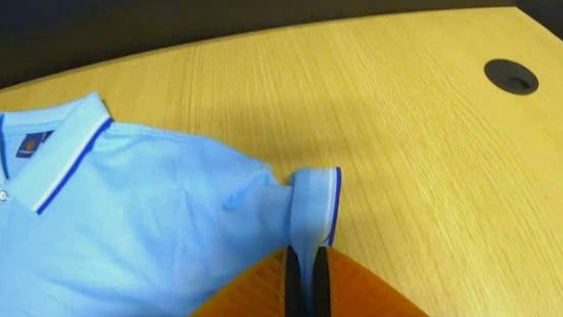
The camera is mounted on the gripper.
Prompt: Distance from camera: which is greater, the table at x=467, y=190 or point x=314, y=74?
Response: It would be point x=314, y=74.

Prompt: Need the closer of point x=270, y=75 and point x=487, y=125 to the camera.
Response: Should be point x=487, y=125.

Prompt: Point x=210, y=25 is how far from the camera?
Response: It's about 29.0 cm away.

